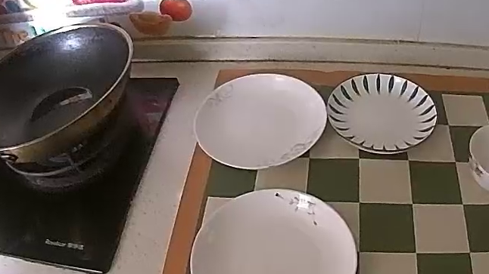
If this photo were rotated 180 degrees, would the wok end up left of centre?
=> no
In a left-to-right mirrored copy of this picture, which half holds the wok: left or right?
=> right
